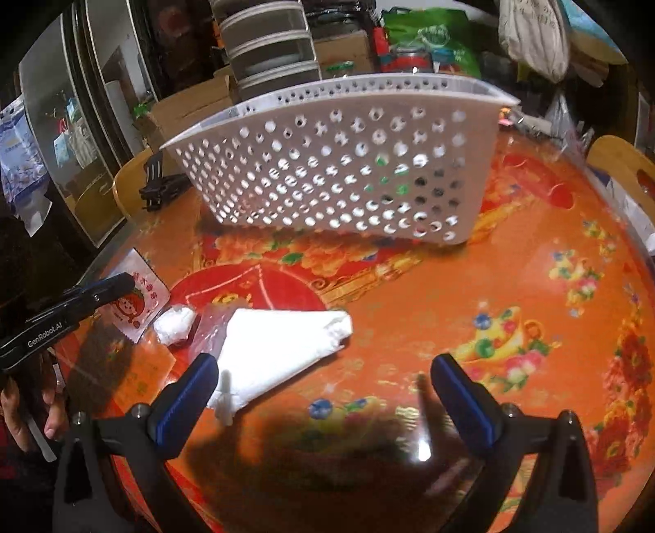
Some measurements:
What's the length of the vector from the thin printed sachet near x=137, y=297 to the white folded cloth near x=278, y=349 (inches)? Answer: 6.1 inches
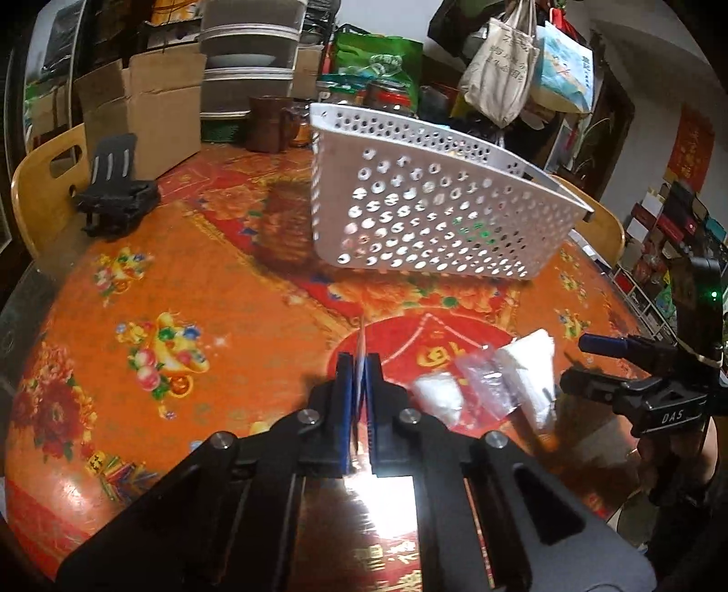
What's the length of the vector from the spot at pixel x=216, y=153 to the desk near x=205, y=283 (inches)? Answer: 16.6 inches
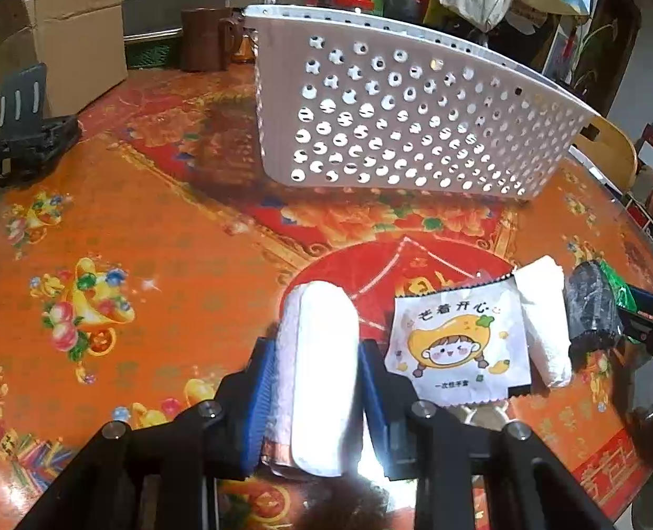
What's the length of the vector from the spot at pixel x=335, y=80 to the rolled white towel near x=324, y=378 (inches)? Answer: 6.6 inches
